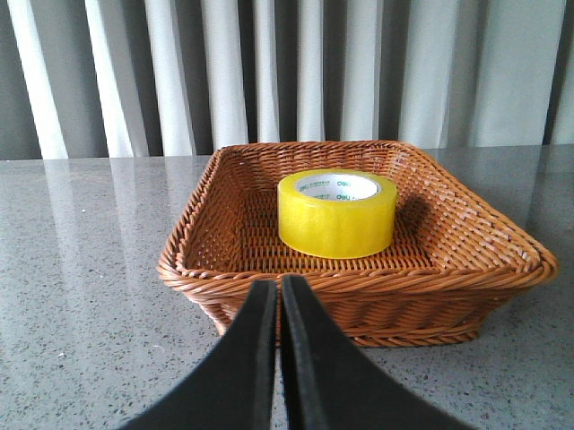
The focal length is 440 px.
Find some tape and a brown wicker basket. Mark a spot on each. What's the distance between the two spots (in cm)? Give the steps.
Tape: pixel (335, 212), depth: about 37.2 cm
Brown wicker basket: pixel (457, 260), depth: about 35.1 cm
Offset in the image plane: about 10.1 cm
Depth offset = 37.2 - 35.1 = 2.1 cm
Total distance = sqrt(offset in the image plane^2 + depth offset^2) = sqrt(10.1^2 + 2.1^2) = 10.3 cm
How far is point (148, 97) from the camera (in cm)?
77.2
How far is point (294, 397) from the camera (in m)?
0.080
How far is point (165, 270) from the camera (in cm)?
26.6
